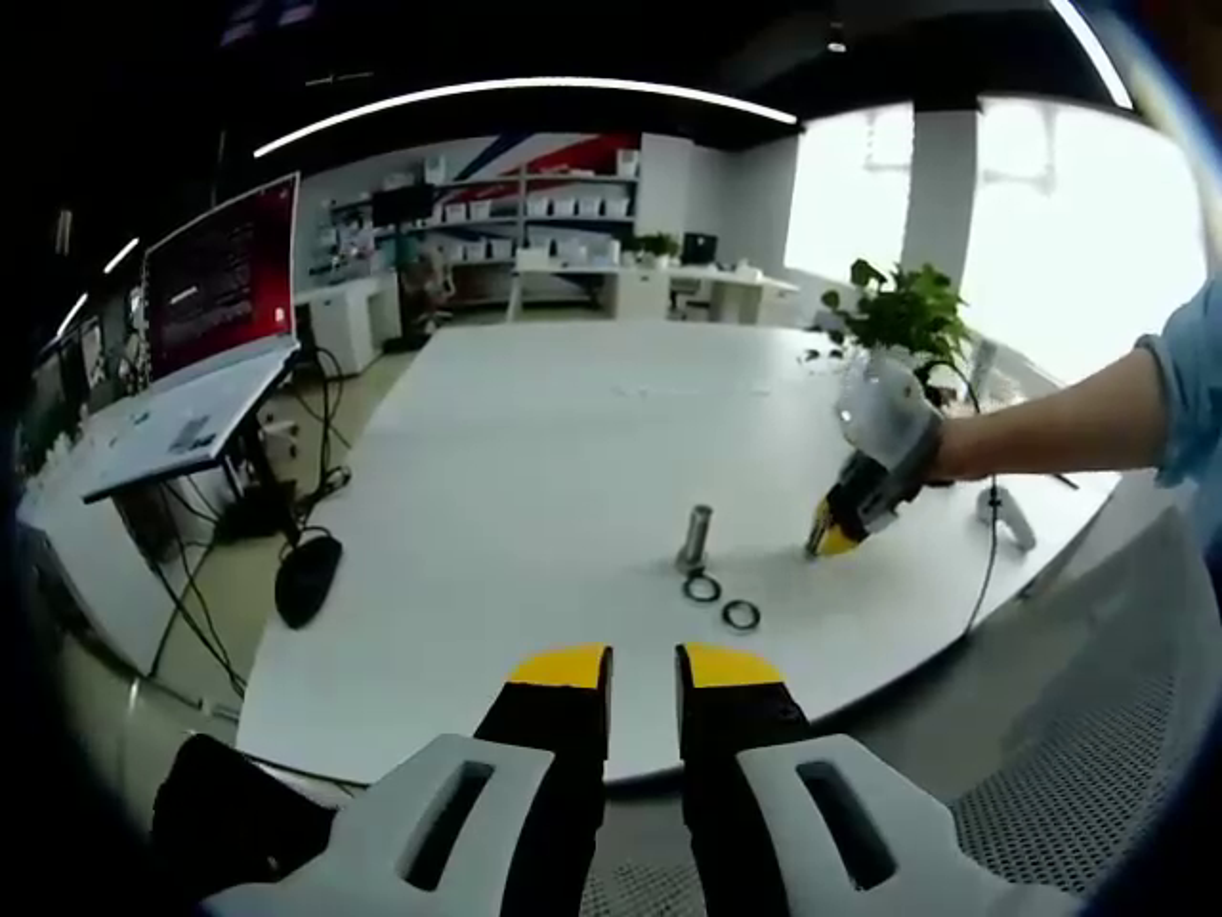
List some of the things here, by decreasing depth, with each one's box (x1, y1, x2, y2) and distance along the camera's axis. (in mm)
1. white storage bin: [617, 149, 640, 178]; 4503 mm
2. computer monitor: [682, 233, 718, 266]; 3619 mm
3. green potted plant: [626, 231, 682, 267]; 3249 mm
4. computer monitor: [372, 183, 435, 227]; 2870 mm
5. green potted plant: [821, 260, 970, 405]; 779 mm
6. silver metal cylinder: [676, 504, 712, 573]; 367 mm

